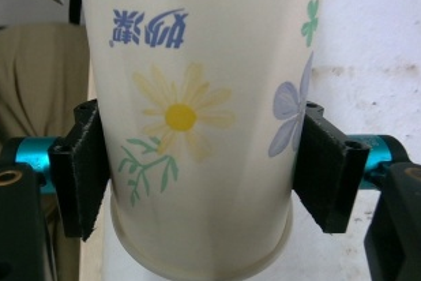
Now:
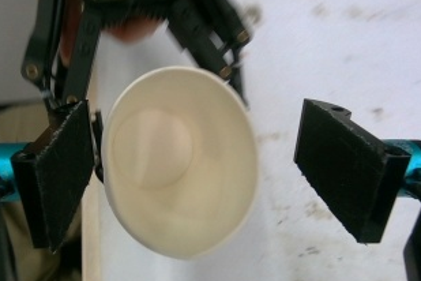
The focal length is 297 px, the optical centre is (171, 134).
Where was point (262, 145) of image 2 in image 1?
[319, 79]
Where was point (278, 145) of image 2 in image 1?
[342, 81]
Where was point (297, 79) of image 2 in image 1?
[373, 2]
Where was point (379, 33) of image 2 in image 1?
out of view
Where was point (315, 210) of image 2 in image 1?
hidden
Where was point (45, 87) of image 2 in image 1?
moved
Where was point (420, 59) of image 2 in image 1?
out of view
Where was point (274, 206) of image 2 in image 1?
hidden
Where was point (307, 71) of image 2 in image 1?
out of view
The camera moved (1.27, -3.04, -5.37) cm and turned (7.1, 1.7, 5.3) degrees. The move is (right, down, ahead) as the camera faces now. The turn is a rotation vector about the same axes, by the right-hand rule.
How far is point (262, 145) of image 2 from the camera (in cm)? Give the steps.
In image 1: (319, 79)
Lens distortion: small
Corrected for the turn = (319, 79) rotated by (-7.1, -1.7, -5.3) degrees = (302, 104)
Disparity in y = 104 - 145 = -41 px
Pixels from centre = 104 - 134 = -30 px
Depth = (focal length * move down - pixels from centre * move ahead) / disparity = (297 * (-3.04) - (-30) * (-5.37)) / (-41) = (-902.88 - 161.1) / (-41) = -1063.98 / (-41) = 26.0 cm
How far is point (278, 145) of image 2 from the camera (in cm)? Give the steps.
In image 1: (342, 81)
Lens distortion: small
Corrected for the turn = (342, 81) rotated by (-7.1, -1.7, -5.3) degrees = (324, 104)
Disparity in x = 324 - 278 = 46 px
Pixels from centre = 324 - 171 = 153 px
Depth = (focal length * move right - pixels from centre * move ahead) / disparity = (297 * 1.27 - 153 * (-5.37)) / 46 = (377.19 - (-821.61)) / 46 = 1198.8 / 46 = 26.1 cm
